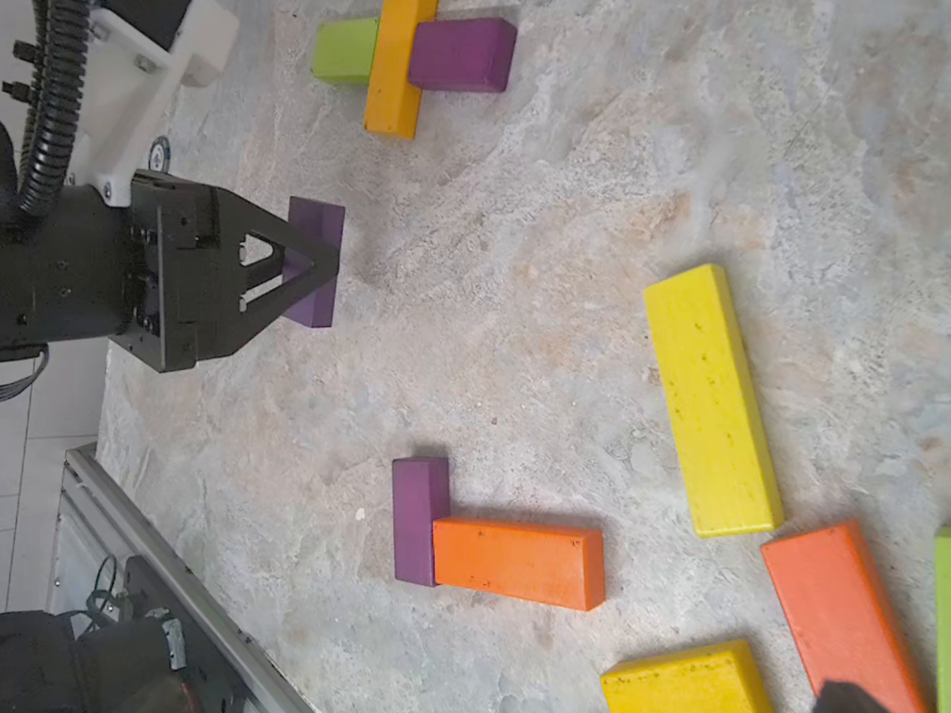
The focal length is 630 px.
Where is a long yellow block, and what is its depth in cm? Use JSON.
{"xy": [725, 460], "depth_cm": 22.8}
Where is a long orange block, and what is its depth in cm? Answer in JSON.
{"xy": [530, 561], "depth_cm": 28.2}
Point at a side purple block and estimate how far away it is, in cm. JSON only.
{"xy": [423, 475], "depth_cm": 32.8}
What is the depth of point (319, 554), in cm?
40.8
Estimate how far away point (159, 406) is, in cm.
57.0
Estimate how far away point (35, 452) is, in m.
0.702
